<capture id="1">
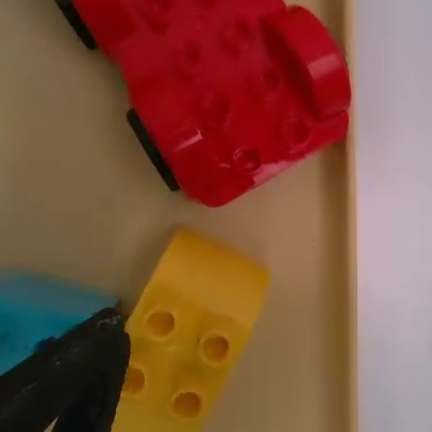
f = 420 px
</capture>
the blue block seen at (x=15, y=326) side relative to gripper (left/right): Left.
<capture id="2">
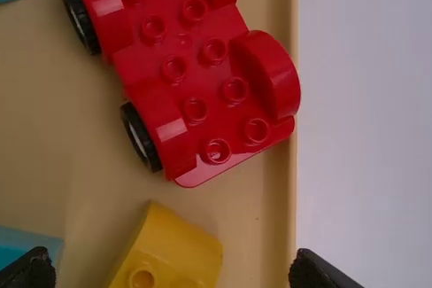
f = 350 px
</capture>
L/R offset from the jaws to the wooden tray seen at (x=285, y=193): 4.7 centimetres right.
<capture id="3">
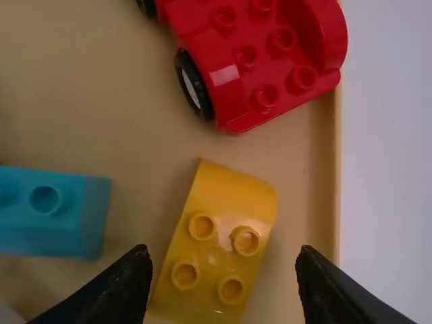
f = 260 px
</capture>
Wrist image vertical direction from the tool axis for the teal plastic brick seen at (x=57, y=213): Up.
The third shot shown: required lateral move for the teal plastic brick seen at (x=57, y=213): Left.
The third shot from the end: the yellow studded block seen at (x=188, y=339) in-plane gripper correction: 2.5 centimetres left / 1.7 centimetres down.
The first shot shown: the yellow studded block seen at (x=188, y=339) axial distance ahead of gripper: 1.4 centimetres.
